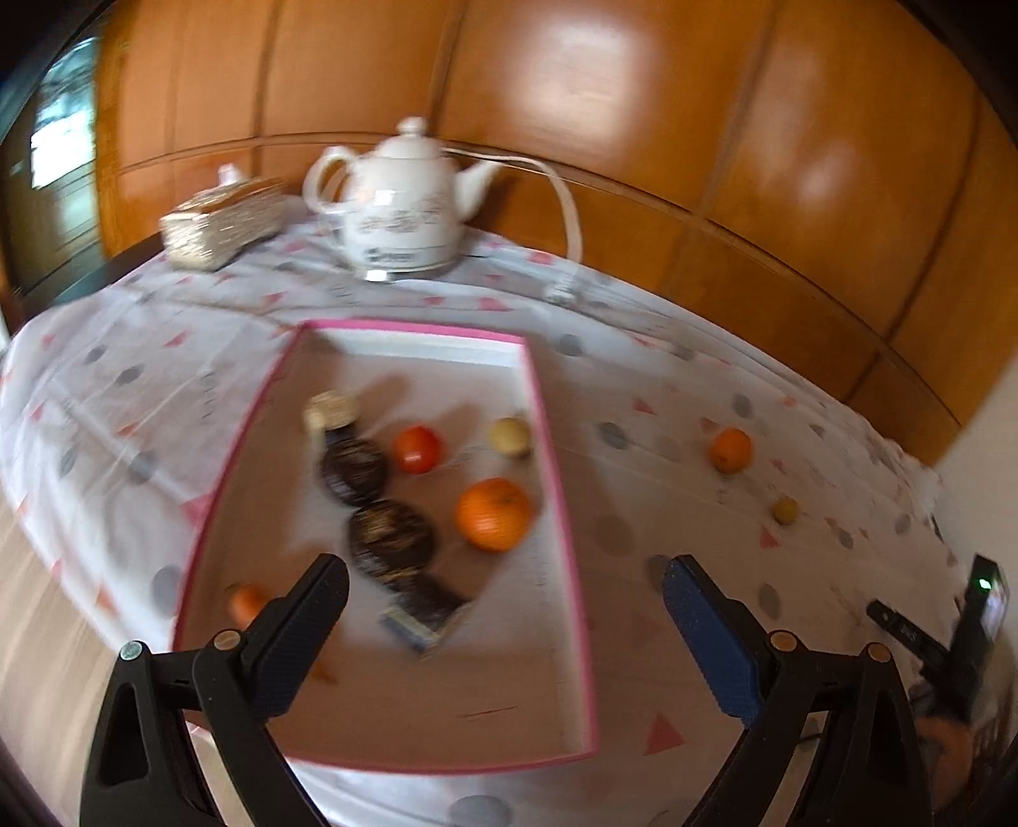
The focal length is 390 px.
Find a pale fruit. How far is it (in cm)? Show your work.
Location: (510, 437)
Edges: (488, 437), (530, 437)
Span in the image = 530 - 488 = 42 px
Physical span ≈ 2.7 cm
Distance = focal length · physical span / span in the image = 390 · 2.7 / 42 = 25.1 cm
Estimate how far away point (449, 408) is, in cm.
27.8
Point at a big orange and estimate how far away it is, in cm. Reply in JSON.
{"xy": [493, 513], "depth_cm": 18.9}
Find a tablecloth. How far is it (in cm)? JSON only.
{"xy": [643, 408], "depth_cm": 34.0}
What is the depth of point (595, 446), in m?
0.287
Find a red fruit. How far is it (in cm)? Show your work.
Location: (417, 449)
Edges: (393, 453), (442, 445)
Span in the image = √((442 - 393)² + (453 - 445)²) = 50 px
Physical span ≈ 2.9 cm
Distance = focal length · physical span / span in the image = 390 · 2.9 / 50 = 22.6 cm
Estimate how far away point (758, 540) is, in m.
0.265
